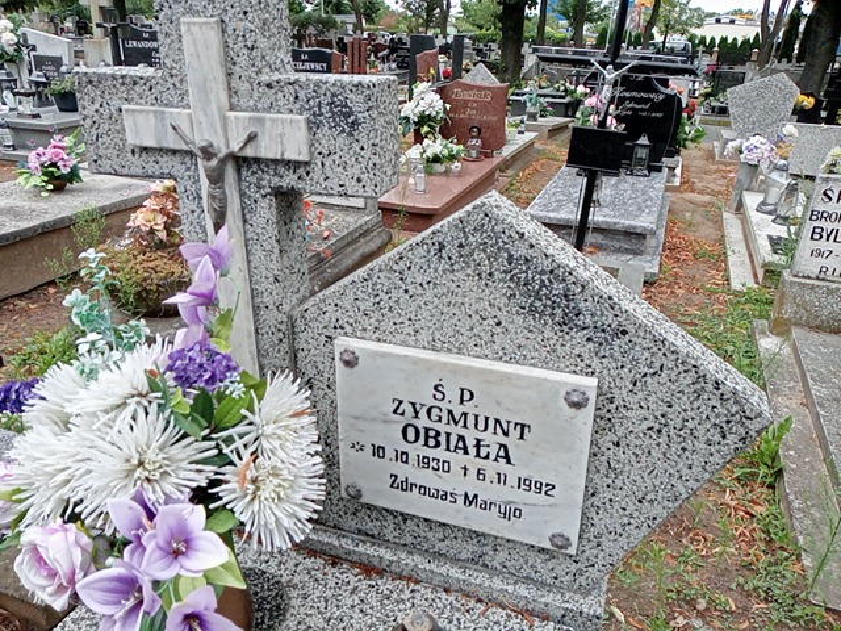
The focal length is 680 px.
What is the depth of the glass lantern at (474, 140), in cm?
611.4
